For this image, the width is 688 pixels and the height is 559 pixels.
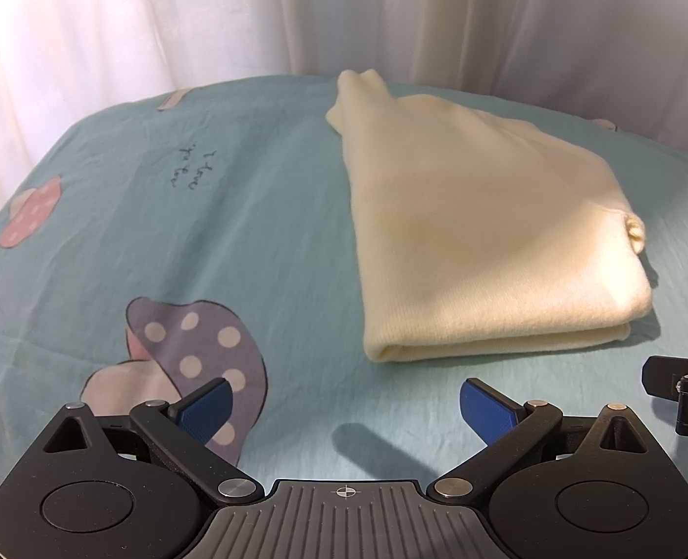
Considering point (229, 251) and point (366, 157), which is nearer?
point (366, 157)

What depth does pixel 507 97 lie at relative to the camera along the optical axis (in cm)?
48.2

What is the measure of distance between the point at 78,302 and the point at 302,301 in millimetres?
185

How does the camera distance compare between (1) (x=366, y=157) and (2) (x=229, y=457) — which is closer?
(2) (x=229, y=457)

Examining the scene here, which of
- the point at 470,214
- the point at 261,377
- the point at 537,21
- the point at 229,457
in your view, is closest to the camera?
the point at 229,457

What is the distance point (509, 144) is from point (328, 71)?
31.9cm

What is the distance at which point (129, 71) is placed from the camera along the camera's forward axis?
45.5cm

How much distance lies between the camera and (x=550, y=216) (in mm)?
213

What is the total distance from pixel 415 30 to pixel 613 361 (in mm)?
437

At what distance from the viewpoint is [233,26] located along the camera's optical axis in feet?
1.353

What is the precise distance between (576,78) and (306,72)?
16.36 inches

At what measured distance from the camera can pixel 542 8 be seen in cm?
34.9

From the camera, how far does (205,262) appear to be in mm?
254

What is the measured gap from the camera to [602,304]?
0.580ft

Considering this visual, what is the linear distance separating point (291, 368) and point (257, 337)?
0.028 meters

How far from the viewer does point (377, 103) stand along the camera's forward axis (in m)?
0.282

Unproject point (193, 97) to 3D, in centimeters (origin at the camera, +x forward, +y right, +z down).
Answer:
(43.9, -20.9, -25.4)

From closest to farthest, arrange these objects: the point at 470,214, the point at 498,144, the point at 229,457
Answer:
the point at 229,457, the point at 470,214, the point at 498,144

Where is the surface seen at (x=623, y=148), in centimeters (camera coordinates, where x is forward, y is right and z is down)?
(33.7, 34.2, -16.4)

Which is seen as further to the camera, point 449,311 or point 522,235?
point 522,235

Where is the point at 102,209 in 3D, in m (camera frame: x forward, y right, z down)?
(0.311, -0.243, -0.073)

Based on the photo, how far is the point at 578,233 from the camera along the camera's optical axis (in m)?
0.202

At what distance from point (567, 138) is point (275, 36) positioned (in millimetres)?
397
